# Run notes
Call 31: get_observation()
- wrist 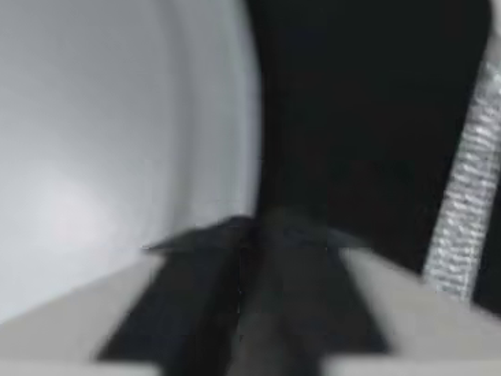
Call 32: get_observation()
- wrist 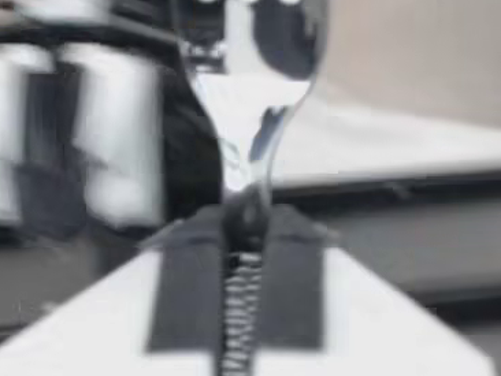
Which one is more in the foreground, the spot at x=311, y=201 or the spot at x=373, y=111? The spot at x=311, y=201.
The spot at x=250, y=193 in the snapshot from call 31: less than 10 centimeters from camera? No.
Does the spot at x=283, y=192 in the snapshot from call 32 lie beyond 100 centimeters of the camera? No.
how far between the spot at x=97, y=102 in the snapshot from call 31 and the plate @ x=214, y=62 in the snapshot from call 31 4.3 centimeters.
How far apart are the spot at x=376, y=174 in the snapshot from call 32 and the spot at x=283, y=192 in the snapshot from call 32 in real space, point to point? 8.6 centimeters.
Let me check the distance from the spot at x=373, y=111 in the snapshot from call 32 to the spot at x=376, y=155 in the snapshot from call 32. 9.4 centimeters.
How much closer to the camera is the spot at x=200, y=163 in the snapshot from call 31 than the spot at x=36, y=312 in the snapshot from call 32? 37.3 centimeters.
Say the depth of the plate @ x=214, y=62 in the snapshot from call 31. 26.5 centimeters.
